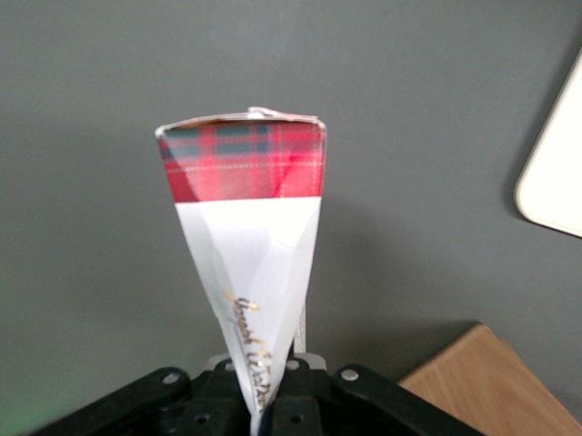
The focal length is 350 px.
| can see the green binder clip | 0. |
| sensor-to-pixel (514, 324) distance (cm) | 41 |
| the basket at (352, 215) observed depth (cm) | No basket visible. |
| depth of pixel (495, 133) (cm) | 36 |
